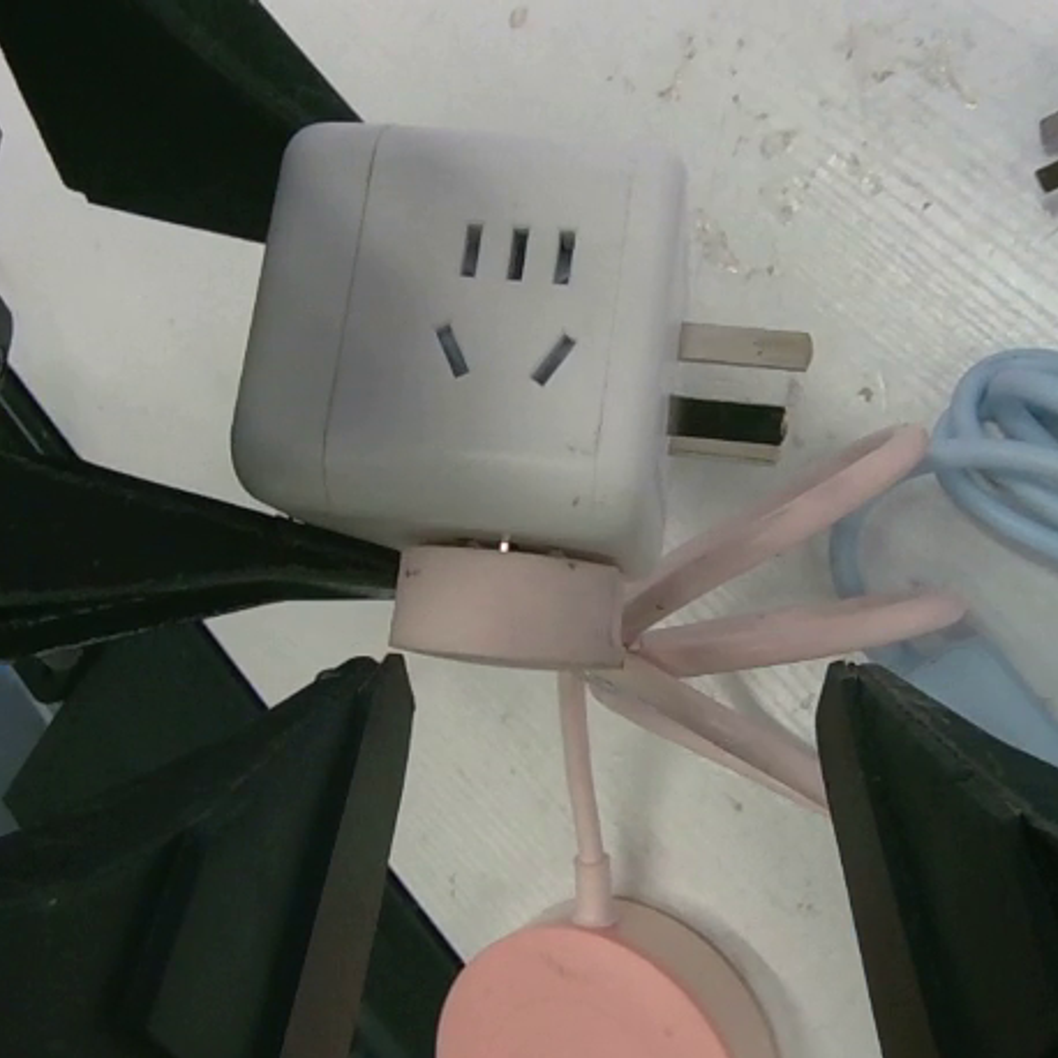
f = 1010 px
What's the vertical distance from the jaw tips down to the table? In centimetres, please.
About 14 centimetres
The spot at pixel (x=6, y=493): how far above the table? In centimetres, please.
About 20 centimetres
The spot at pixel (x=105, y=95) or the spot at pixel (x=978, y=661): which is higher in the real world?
The spot at pixel (x=105, y=95)
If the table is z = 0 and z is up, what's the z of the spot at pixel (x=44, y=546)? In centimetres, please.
About 20 centimetres
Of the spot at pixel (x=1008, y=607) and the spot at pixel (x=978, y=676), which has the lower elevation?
The spot at pixel (x=1008, y=607)
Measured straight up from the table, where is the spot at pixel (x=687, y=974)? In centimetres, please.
About 2 centimetres
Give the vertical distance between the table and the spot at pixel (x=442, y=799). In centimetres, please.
About 0 centimetres
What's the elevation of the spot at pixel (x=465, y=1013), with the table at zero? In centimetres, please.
About 3 centimetres
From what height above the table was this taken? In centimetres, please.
About 28 centimetres
